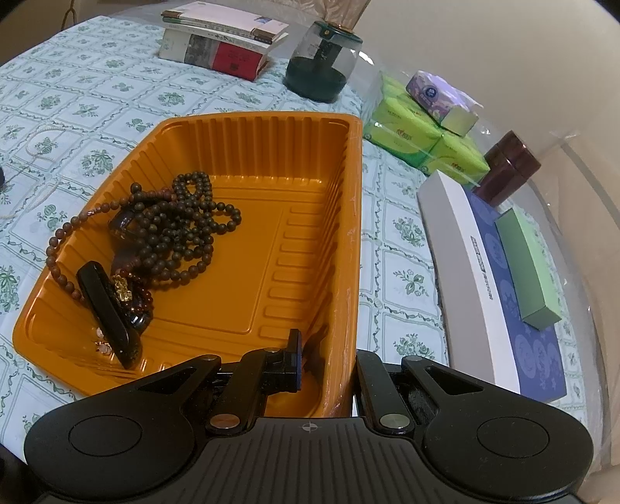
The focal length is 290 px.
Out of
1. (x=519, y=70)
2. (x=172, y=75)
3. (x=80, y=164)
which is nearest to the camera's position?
(x=80, y=164)

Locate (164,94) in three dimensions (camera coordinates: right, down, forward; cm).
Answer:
(-21.9, -26.5, 34.2)

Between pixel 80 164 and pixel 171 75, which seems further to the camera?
pixel 171 75

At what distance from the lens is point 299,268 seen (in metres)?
0.19

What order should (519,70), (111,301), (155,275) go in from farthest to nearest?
1. (519,70)
2. (155,275)
3. (111,301)

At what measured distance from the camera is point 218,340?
169 mm

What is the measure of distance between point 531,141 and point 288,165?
5.343ft

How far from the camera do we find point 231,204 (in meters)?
0.25

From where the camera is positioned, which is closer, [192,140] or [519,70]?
[192,140]

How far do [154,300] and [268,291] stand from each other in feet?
0.30

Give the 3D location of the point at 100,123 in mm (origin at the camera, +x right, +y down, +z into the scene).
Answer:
(-270, -188, 268)

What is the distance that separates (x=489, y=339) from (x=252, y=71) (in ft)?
1.86

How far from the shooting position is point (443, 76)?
3.370 feet

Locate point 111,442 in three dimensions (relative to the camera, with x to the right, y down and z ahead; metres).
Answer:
(-0.040, 0.035, 0.041)

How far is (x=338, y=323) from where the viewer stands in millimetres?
105

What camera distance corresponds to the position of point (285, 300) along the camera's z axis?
0.18 metres

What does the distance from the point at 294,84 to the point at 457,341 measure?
51.4cm

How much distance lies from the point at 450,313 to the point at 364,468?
0.31 metres

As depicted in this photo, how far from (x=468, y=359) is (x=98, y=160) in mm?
461

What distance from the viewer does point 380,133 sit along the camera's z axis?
18.17 inches

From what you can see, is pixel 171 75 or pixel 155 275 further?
pixel 171 75

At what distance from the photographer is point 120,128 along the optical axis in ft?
0.91

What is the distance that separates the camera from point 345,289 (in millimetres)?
116
